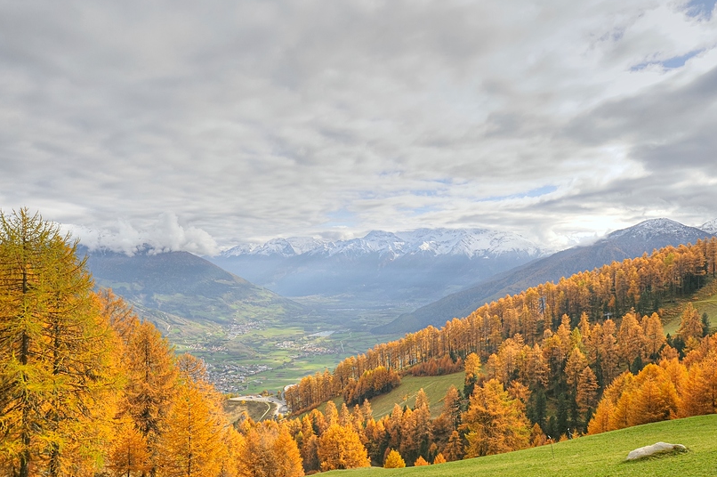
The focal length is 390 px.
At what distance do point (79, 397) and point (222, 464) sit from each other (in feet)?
80.8

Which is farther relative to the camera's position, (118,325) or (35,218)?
(118,325)

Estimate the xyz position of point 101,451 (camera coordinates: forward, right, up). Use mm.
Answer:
(20186, -14071, -11678)

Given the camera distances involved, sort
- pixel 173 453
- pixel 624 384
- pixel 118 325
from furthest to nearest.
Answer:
pixel 624 384 > pixel 118 325 > pixel 173 453

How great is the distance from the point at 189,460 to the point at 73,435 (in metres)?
15.2

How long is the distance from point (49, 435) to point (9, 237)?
10.4 metres

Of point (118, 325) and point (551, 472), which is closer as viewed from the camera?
point (551, 472)

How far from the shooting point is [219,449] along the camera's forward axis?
3362cm

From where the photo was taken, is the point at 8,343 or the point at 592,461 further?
the point at 592,461

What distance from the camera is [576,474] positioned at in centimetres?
2352

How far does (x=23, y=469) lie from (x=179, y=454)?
1470 centimetres

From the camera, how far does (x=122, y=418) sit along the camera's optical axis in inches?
1110

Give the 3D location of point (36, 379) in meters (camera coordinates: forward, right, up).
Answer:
(18.21, -15.88, -6.97)

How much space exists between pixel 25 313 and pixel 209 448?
21.0m

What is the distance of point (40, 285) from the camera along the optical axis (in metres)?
19.5

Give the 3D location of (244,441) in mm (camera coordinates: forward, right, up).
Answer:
(54640, -16705, -29570)

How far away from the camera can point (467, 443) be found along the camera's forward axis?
74644 mm

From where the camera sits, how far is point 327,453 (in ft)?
208

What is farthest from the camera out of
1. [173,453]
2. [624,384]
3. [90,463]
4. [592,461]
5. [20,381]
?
[624,384]

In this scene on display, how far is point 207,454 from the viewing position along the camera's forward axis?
108 ft

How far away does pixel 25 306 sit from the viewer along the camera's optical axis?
18.6 meters

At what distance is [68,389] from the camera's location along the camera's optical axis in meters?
20.0

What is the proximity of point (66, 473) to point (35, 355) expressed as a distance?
8.48 m
